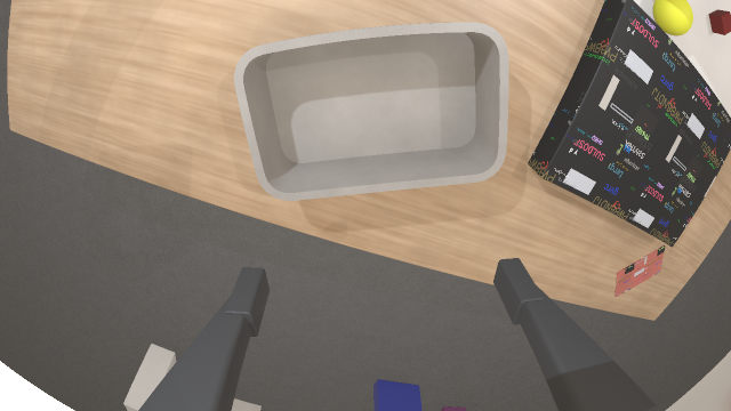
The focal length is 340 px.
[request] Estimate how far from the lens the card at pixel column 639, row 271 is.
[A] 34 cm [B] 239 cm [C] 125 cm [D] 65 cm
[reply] [A]
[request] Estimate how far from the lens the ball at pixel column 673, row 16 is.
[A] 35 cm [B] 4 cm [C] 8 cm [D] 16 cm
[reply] [D]
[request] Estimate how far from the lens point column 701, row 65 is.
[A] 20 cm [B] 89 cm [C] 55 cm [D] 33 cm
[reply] [A]
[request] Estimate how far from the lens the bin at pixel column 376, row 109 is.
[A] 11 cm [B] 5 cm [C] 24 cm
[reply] [C]
